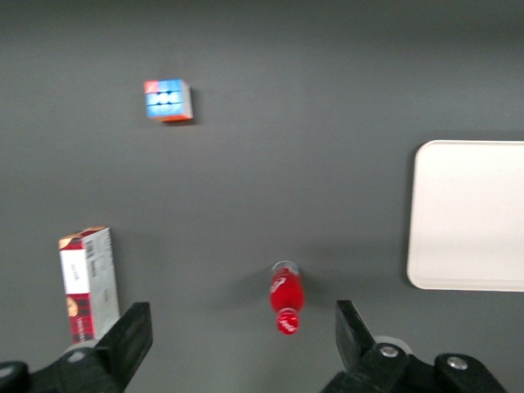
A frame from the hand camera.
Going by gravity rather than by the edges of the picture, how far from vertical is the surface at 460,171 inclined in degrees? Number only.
90
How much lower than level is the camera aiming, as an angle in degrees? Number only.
83
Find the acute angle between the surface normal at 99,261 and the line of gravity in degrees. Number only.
87
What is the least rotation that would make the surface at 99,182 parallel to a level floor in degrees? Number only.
0
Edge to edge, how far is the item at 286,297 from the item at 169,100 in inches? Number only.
11.4
